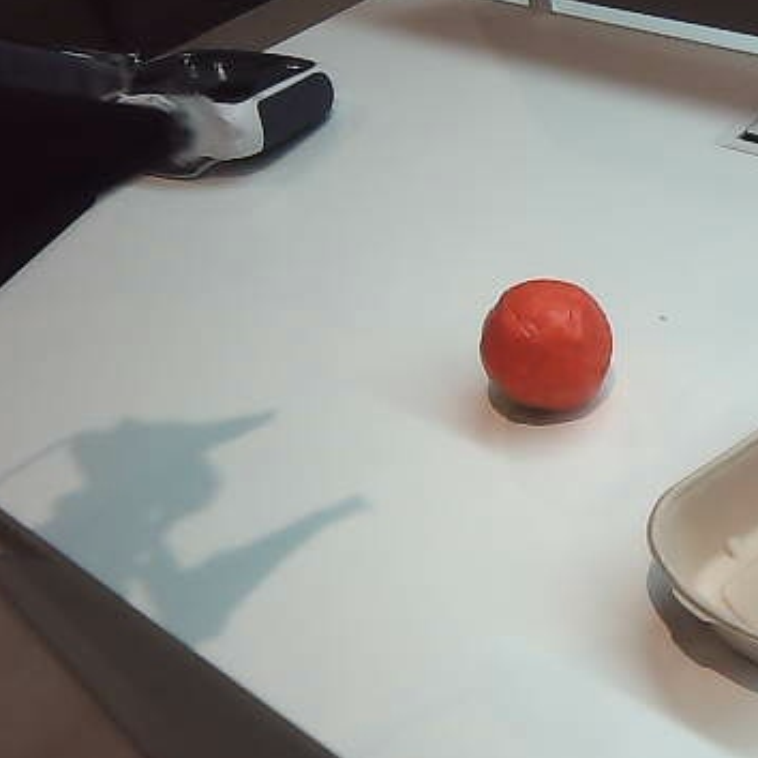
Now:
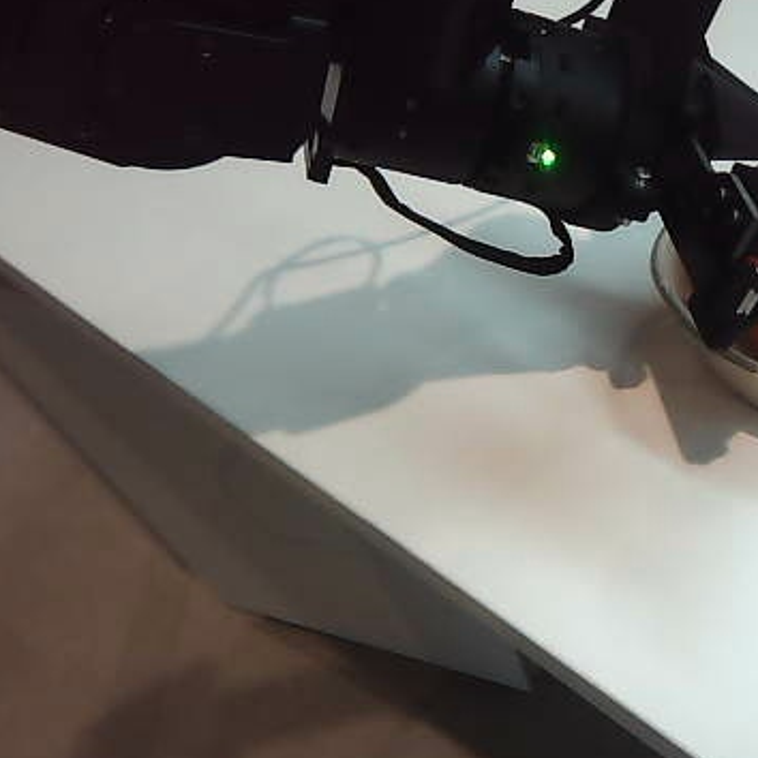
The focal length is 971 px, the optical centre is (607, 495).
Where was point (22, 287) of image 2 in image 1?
[73, 573]
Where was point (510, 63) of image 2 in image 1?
moved
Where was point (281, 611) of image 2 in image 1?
out of view
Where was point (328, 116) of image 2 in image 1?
moved
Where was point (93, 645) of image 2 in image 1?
out of view
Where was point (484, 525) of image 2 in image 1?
out of view
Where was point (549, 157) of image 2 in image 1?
moved
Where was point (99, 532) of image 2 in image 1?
out of view
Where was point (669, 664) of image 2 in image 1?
out of view
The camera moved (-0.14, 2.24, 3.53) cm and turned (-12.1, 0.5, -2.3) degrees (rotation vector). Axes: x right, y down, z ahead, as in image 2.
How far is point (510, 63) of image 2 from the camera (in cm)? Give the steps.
In image 1: it moved, so can't triangulate
Depth ≈ 30.1 cm
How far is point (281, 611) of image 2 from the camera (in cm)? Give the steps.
In image 1: out of view, so can't triangulate
Depth ≈ 114.5 cm
